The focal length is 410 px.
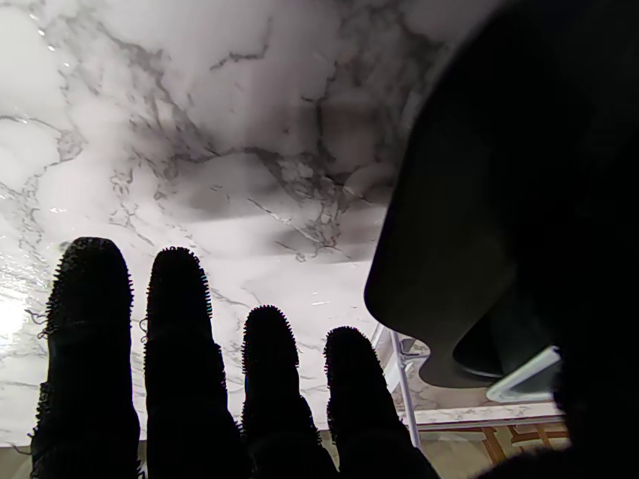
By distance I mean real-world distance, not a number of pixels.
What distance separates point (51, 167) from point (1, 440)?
0.508 meters

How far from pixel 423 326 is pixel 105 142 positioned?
0.391 ft

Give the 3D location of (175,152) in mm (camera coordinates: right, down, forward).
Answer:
(-50, -30, 138)

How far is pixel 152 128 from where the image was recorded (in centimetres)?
12.9

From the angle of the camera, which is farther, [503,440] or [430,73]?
[503,440]

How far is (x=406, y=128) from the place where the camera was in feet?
0.461

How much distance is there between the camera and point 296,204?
6.57 inches

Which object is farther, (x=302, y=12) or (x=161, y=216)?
(x=161, y=216)

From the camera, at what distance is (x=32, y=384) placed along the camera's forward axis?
314 mm

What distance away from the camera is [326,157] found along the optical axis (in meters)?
0.148

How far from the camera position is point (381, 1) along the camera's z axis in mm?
105

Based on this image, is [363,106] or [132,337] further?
[132,337]

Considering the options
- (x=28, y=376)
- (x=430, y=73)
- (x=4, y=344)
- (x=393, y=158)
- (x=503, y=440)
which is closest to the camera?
(x=430, y=73)

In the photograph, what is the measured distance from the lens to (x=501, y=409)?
19.78 inches

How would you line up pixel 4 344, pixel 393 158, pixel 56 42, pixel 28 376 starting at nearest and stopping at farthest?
pixel 56 42, pixel 393 158, pixel 4 344, pixel 28 376

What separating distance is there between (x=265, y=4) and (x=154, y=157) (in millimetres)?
65

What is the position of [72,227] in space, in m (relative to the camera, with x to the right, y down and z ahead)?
(-0.103, -0.005, 0.165)

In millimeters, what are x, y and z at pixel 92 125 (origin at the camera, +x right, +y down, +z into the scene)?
(-72, -36, 125)

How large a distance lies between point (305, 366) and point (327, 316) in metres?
0.091

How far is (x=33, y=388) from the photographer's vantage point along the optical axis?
320 millimetres

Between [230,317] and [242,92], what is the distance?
156 mm

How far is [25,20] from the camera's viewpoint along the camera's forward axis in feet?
0.321
